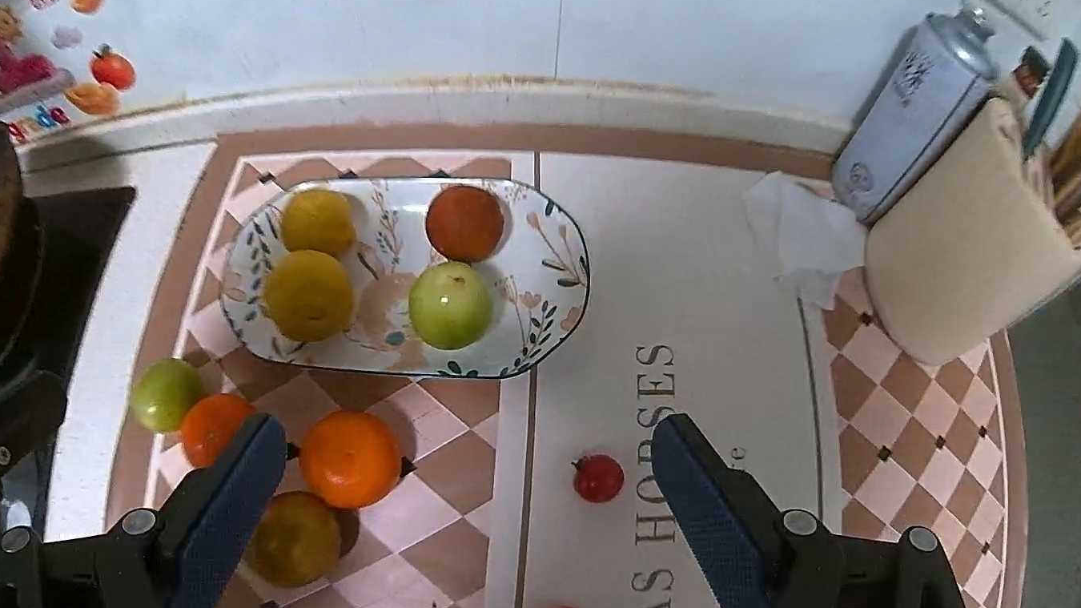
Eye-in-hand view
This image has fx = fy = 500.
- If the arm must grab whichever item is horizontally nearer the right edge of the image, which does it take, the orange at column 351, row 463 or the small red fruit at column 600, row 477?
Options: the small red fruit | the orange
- the small red fruit
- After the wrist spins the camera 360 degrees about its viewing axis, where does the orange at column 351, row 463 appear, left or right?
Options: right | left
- left
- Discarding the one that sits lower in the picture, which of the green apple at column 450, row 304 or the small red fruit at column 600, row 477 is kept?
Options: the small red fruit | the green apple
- the green apple
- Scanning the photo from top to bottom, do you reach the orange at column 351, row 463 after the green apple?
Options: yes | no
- yes
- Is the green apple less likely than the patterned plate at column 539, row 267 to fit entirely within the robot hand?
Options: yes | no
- no
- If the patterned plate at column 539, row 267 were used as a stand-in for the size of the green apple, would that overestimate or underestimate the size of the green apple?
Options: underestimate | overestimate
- overestimate
